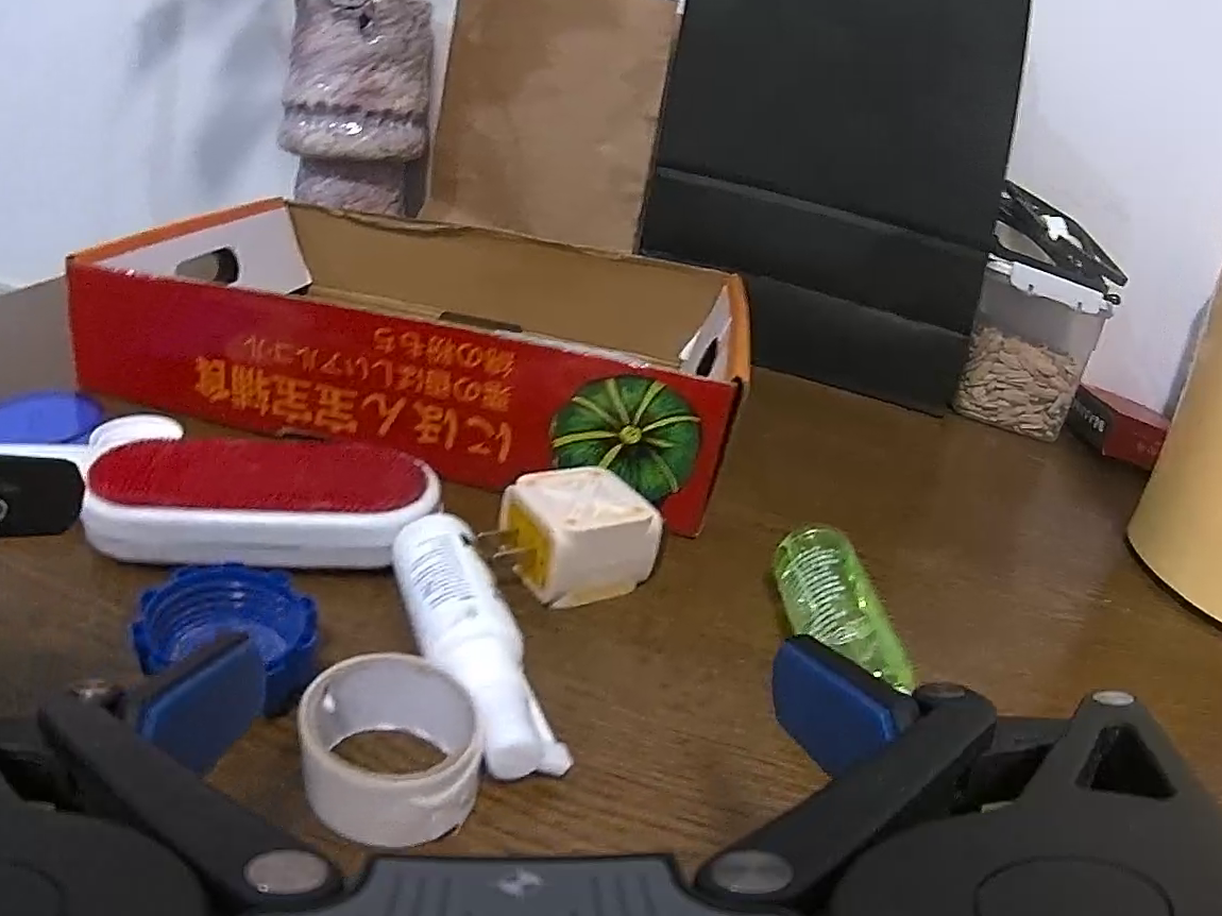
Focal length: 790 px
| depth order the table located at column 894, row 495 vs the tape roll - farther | The table |
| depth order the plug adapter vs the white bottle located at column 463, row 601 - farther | The plug adapter |
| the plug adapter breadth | 0.06 m |
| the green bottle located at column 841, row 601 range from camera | 0.24 m |
